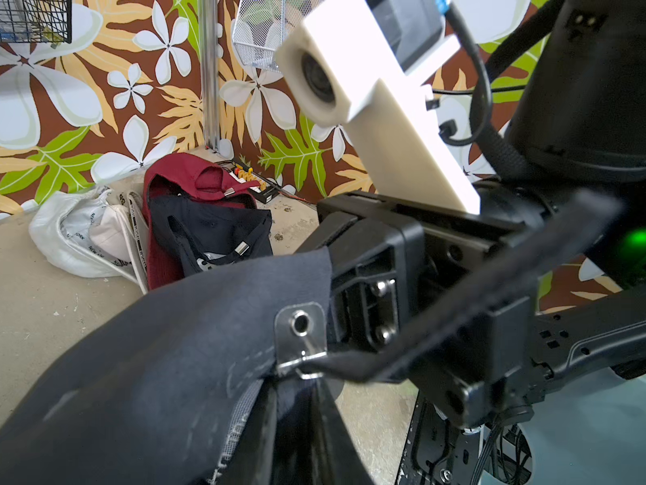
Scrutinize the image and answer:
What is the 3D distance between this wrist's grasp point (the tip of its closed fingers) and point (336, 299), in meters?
0.045

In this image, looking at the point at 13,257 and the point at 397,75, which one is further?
the point at 13,257

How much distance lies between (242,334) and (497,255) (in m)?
0.080

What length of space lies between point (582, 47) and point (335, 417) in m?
0.151

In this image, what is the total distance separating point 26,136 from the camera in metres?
0.429

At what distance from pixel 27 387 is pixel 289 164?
0.626 m

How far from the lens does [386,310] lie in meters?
0.110

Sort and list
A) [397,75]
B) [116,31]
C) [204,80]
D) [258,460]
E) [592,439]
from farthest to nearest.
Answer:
[204,80], [116,31], [592,439], [397,75], [258,460]

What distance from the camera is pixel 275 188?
663 mm

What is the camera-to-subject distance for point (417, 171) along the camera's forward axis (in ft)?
0.351

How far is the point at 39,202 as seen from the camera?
48.7 centimetres

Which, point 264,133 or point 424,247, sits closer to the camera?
point 424,247

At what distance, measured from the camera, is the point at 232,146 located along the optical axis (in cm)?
80.3

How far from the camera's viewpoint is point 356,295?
114 mm

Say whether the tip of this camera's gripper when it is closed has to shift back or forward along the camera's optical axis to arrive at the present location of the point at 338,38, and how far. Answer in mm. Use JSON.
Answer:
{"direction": "back", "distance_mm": 17}

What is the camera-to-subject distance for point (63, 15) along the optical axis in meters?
0.302

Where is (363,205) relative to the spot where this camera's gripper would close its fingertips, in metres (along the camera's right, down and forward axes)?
(0.028, -0.065, 0.033)

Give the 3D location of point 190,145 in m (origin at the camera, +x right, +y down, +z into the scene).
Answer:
(-0.392, -0.267, 0.759)

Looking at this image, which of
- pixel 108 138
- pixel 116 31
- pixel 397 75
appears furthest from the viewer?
pixel 108 138

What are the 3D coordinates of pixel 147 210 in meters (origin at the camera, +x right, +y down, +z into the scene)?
(-0.235, -0.039, 0.339)

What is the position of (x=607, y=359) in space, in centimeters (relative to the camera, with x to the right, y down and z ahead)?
(26.9, 10.4, 29.1)

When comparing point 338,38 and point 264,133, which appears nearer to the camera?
point 338,38

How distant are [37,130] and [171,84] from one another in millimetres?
295

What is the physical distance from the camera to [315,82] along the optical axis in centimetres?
9.2

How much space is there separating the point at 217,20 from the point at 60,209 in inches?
21.51

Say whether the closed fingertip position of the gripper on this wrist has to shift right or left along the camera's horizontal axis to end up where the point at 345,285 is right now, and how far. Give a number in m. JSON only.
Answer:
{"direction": "right", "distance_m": 0.018}

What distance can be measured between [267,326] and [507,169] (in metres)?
0.137
